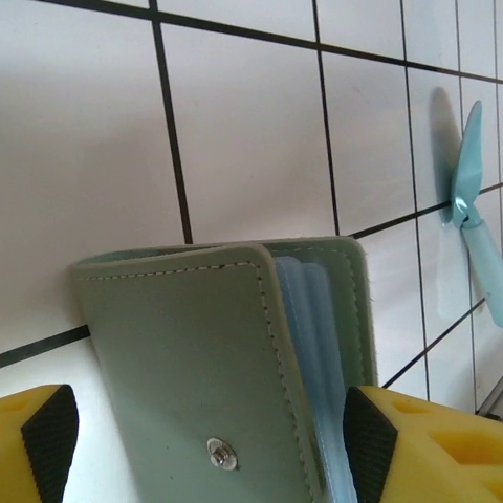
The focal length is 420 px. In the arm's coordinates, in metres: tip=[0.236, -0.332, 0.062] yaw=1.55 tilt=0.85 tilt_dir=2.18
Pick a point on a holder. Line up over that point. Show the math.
Holder: pixel (217, 356)
Where the gripper would land: (186, 395)
Error right in the picture ~ 0.001 m
Error up in the picture ~ 0.011 m
Picture right, in the arm's axes = (cos(yaw), sin(yaw)) = (cos(1.55), sin(1.55)) = (0.021, 1.000)
Picture up, in the arm's axes = (-sin(yaw), cos(yaw)) = (-1.000, 0.021)
Move = error right * picture right + error up * picture up = 0.001 * (0.021, 1.000) + 0.011 * (-1.000, 0.021) = (-0.011, 0.001) m
Target = tip + move = (0.236, -0.332) + (-0.011, 0.001) = (0.225, -0.331) m
Length of the move = sqrt((-0.011)**2 + 0.001**2) = 0.011 m
Lined up to begin with (within 0.02 m)? 0.011 < 0.02, so yes
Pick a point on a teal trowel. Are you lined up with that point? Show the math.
Teal trowel: pixel (484, 246)
Where the gripper would land: (186, 395)
Error right in the picture ~ 0.328 m
Error up in the picture ~ 0.039 m
Picture right, in the arm's axes = (cos(yaw), sin(yaw)) = (cos(1.55), sin(1.55)) = (0.021, 1.000)
Picture up, in the arm's axes = (-sin(yaw), cos(yaw)) = (-1.000, 0.021)
Move = error right * picture right + error up * picture up = 0.328 * (0.021, 1.000) + 0.039 * (-1.000, 0.021) = (-0.032, 0.329) m
Target = tip + move = (0.236, -0.332) + (-0.032, 0.329) = (0.204, -0.003) m
Length of the move = sqrt((-0.032)**2 + 0.329**2) = 0.331 m
Lined up (within 0.02 m)? 0.331 >= 0.02, so no
